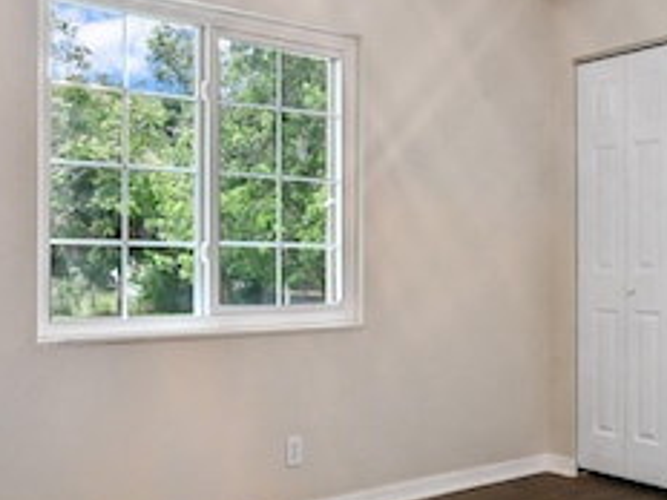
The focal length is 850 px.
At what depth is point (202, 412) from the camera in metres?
3.44

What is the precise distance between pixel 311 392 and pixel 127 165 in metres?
1.22

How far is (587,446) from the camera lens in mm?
4333

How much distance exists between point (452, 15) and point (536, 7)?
2.01 ft

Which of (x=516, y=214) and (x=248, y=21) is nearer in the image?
(x=248, y=21)

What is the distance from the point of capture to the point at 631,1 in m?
4.11

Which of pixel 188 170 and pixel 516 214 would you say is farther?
pixel 516 214

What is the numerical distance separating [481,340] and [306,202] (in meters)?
1.20

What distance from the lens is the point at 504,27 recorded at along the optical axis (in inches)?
174

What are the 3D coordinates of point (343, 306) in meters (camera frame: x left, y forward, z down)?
(-0.07, 3.88, 0.26)

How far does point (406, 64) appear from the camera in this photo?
405 cm

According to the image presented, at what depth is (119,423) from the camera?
3.25 m

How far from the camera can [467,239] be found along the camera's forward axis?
13.9 feet

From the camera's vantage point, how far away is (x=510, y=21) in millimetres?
4432

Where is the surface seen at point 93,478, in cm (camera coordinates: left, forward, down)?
(86, 319, 84)

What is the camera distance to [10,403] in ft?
10.0

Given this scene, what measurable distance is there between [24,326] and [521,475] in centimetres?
260

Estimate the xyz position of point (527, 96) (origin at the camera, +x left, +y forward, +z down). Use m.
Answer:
(-1.06, 4.49, -0.82)

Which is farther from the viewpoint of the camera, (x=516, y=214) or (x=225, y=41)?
(x=516, y=214)

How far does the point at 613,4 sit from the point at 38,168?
9.34ft

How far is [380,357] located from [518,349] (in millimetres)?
909
